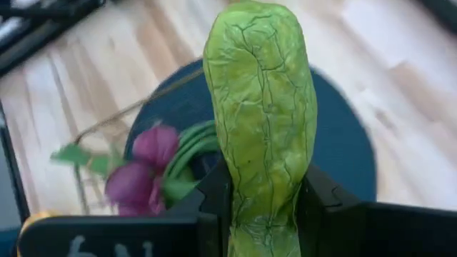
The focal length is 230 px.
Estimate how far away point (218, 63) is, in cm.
8.5
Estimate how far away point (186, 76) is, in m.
0.408
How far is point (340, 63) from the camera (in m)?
0.350
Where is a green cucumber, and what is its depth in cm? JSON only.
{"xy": [263, 115], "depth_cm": 8.4}
